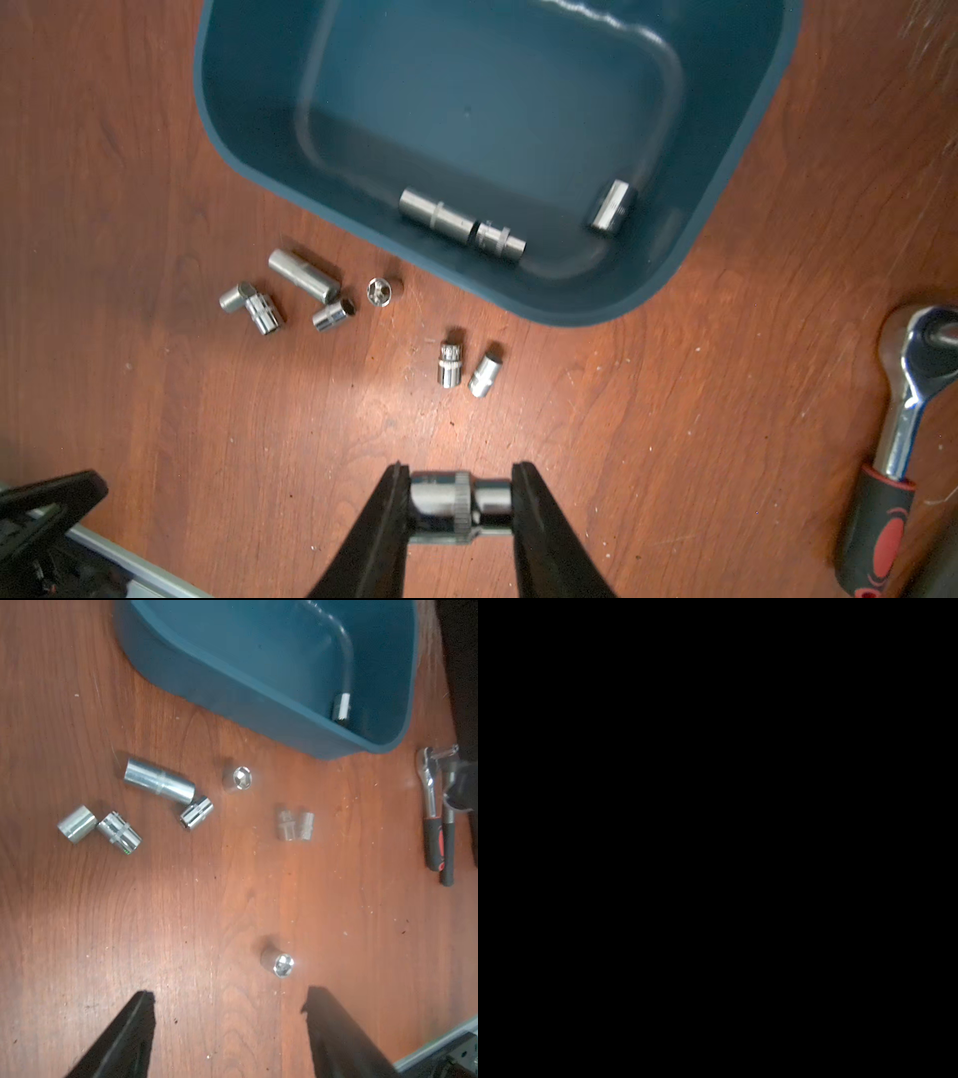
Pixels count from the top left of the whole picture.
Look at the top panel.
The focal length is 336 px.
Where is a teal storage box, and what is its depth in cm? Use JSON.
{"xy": [250, 104], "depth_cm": 19.6}
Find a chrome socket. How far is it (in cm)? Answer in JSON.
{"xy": [439, 505], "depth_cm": 8.3}
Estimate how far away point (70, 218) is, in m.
0.28
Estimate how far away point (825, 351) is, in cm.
18.3
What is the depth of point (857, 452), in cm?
18.4
